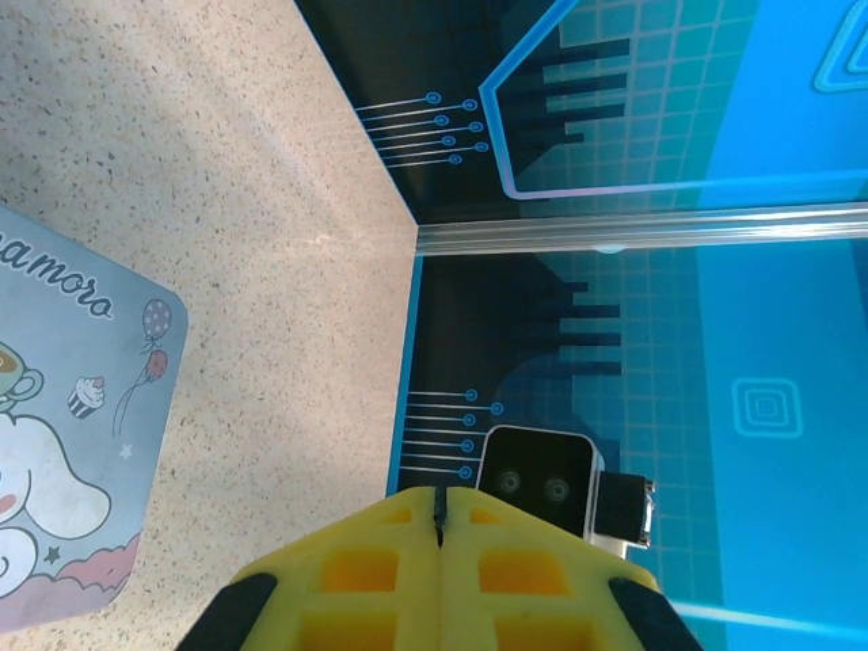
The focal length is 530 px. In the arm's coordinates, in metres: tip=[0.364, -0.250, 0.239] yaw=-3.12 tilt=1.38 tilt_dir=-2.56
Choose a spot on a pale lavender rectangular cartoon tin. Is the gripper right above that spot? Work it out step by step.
Pale lavender rectangular cartoon tin: pixel (91, 332)
Where the gripper would land: left of the picture
Offset right in the picture ≈ 0.064 m
Offset up in the picture ≈ 0.039 m
Picture right, in the arm's axes = (cos(yaw), sin(yaw)) = (cos(-3.12), sin(-3.12)) = (-1.000, -0.022)
Picture up, in the arm's axes = (-sin(yaw), cos(yaw)) = (0.022, -1.000)
Move = offset right × picture right + offset up × picture up = 0.064 × (-1.000, -0.022) + 0.039 × (0.022, -1.000) = (-0.063, -0.040) m
New position = tip + move = (0.364, -0.250) + (-0.063, -0.040) = (0.301, -0.290) m
Length of the move = √((-0.063)² + (-0.040)²) = 0.075 m
Lined up (within 0.02 m)? 0.075 ≥ 0.02, so no
